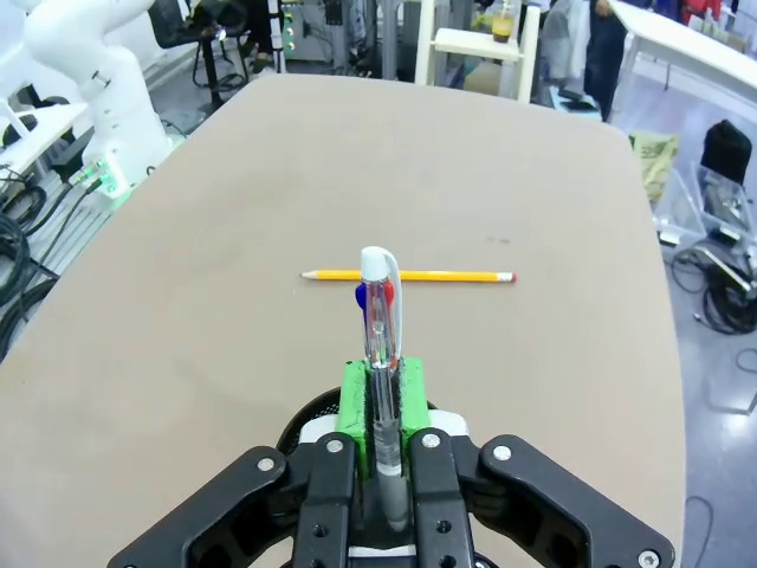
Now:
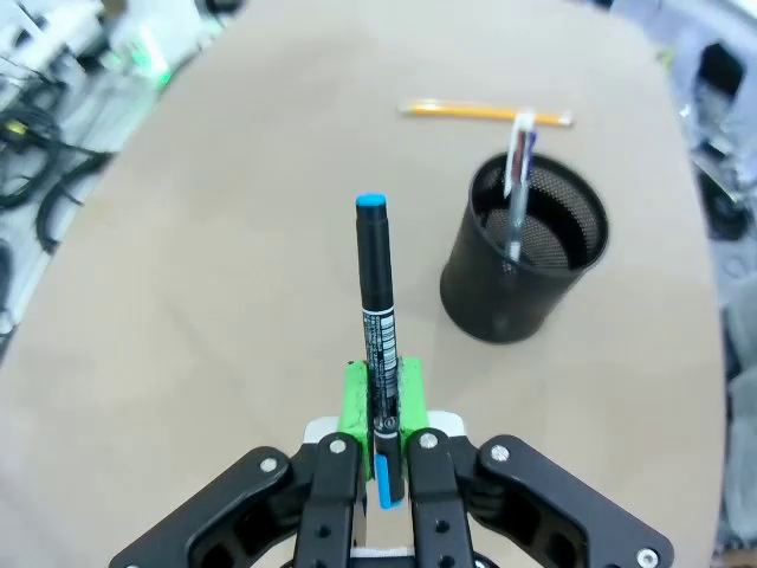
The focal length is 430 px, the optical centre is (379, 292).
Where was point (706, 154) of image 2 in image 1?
[716, 242]
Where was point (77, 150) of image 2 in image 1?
[39, 268]
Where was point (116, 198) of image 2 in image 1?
[28, 352]
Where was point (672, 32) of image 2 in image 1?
[676, 120]
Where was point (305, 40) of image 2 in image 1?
[230, 179]
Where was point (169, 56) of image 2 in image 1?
[129, 177]
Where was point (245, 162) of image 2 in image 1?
[137, 332]
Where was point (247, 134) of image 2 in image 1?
[146, 297]
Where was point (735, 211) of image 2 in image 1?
[748, 300]
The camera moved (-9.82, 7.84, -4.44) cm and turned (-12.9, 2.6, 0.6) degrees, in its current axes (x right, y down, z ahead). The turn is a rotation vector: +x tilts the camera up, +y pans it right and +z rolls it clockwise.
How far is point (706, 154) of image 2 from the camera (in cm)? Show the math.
Match in image 1: (716, 242)
Lens distortion: too large to triangulate
Estimated depth ≈ 165.4 cm
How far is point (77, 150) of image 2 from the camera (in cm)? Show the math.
Match in image 1: (39, 268)
Lens distortion: too large to triangulate
Estimated depth ≈ 54.9 cm
